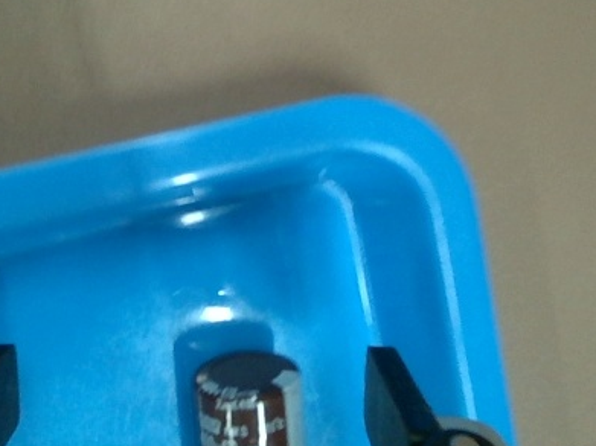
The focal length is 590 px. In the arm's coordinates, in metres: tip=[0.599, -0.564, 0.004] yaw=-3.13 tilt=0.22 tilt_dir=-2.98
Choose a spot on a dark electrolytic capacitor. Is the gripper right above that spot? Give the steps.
Dark electrolytic capacitor: at (249, 431)
Going straight down, the gripper lands at: (191, 378)
Gap right in the picture ≈ 0.011 m
Gap up in the picture ≈ -0.006 m
Picture right, in the arm's axes = (cos(yaw), sin(yaw)) = (cos(-3.13), sin(-3.13)) = (-1.000, -0.012)
Picture up, in the arm's axes = (-sin(yaw), cos(yaw)) = (0.012, -1.000)
Move = gap right * picture right + gap up * picture up = 0.011 * (-1.000, -0.012) + (-0.006) * (0.012, -1.000) = (-0.011, 0.006) m
Goal = tip + move = (0.599, -0.564) + (-0.011, 0.006) = (0.588, -0.558) m
Length of the move = sqrt((-0.011)^2 + 0.006^2) = 0.013 m
Lined up (within 0.02 m)? 0.013 < 0.02, so yes
